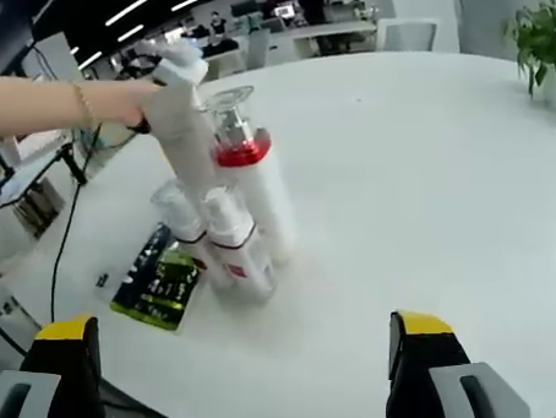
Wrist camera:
Prompt: Does the shorter white bottle @ (235, 237) have a width larger than 0.02m?
Response: yes

Prompt: Please report the distance between the lens and the shorter white bottle @ (235, 237). Give it in m. Number only.
Response: 0.178

